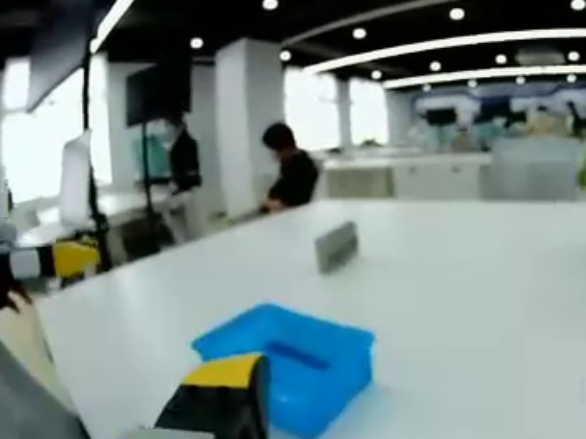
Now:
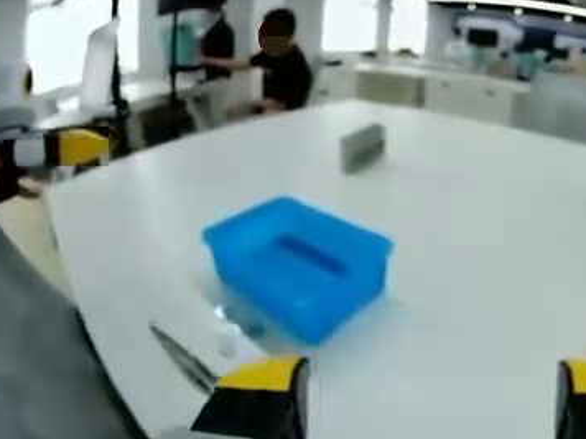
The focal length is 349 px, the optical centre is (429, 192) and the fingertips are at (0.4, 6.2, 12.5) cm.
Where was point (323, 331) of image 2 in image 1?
[316, 427]
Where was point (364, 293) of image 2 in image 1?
[353, 386]
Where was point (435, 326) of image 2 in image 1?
[425, 406]
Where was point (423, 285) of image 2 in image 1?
[410, 369]
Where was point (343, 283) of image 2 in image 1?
[331, 379]
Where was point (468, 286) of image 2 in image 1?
[453, 364]
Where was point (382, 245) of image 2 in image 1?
[364, 338]
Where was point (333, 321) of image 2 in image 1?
[325, 416]
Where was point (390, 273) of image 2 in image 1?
[376, 364]
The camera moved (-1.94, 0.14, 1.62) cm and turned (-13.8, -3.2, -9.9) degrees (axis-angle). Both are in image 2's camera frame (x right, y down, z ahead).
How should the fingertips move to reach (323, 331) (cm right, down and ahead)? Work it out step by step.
Same point in image 1: (316, 427)
Lens distortion: too large to triangulate
Depth by eye ≈ 25.7 cm
Right of the camera ≈ -8.5 cm
Down from the camera ≈ 11.2 cm
From the fingertips = (right, down, depth) − fingertips = (-8.5, 11.2, 25.7) − (0.4, 6.2, 12.5) = (-8.9, 5.0, 13.2) cm
Would closing now pinch that exact spot? no
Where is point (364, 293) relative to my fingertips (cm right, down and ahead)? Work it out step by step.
Same point in image 1: (353, 386)
Lens distortion: too large to triangulate
Depth by eye ≈ 29.9 cm
Right of the camera ≈ -5.8 cm
Down from the camera ≈ 9.0 cm
From the fingertips = (right, down, depth) − fingertips = (-5.8, 9.0, 29.9) − (0.4, 6.2, 12.5) = (-6.2, 2.8, 17.4) cm
Would closing now pinch that exact spot? no
